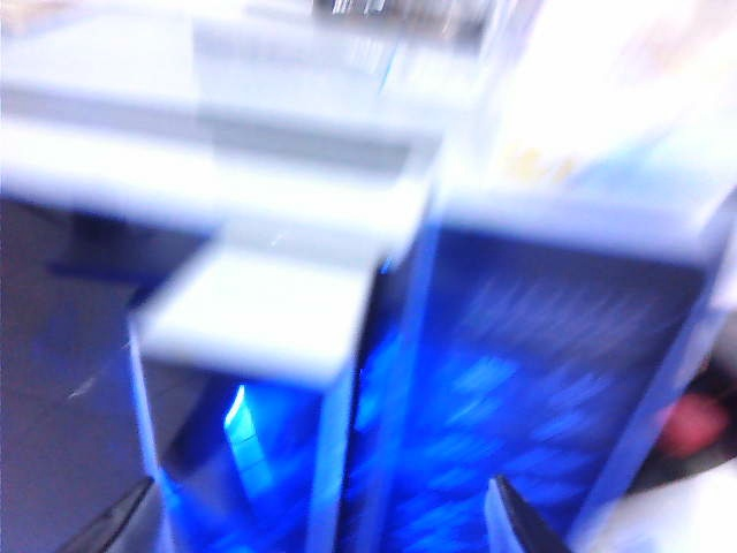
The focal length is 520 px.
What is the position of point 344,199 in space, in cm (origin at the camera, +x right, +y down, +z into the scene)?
(-0.7, -1.8, 12.6)

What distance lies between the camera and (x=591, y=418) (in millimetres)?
155

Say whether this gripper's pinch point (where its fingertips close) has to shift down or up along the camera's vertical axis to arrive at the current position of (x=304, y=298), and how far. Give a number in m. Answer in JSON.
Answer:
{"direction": "up", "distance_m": 0.032}

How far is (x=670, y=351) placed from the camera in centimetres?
14.0

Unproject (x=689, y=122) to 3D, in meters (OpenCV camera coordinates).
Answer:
(0.065, -0.032, 0.109)

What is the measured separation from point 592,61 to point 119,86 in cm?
13.9

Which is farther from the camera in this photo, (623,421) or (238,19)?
(238,19)

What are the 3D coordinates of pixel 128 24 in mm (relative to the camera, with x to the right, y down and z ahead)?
(-113, -114, 241)

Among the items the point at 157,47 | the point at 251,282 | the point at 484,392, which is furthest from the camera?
the point at 157,47

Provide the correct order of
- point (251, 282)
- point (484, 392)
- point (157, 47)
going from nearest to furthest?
1. point (251, 282)
2. point (484, 392)
3. point (157, 47)

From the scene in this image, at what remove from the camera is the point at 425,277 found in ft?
0.438

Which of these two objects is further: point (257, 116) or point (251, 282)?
point (257, 116)

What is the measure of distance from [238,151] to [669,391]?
13.8 cm

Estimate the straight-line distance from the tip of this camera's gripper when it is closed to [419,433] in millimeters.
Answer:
73

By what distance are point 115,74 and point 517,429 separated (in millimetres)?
174

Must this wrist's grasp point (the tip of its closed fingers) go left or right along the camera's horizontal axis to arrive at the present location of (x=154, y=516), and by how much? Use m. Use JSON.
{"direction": "left", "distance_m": 0.029}

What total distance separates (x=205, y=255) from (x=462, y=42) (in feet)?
0.781

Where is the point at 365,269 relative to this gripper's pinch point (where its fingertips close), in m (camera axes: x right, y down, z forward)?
(0.007, -0.038, 0.017)

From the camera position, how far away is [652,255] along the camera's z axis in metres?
0.125

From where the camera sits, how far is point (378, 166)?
14.1 cm

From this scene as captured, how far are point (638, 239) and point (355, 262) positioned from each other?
0.067 m

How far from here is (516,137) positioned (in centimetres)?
12.7

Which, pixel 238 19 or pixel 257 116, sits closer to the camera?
pixel 257 116

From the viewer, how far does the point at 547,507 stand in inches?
7.01

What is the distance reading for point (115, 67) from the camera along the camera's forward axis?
18.2 cm

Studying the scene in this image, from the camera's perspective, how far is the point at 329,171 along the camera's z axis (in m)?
0.135

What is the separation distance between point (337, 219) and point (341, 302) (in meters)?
0.027
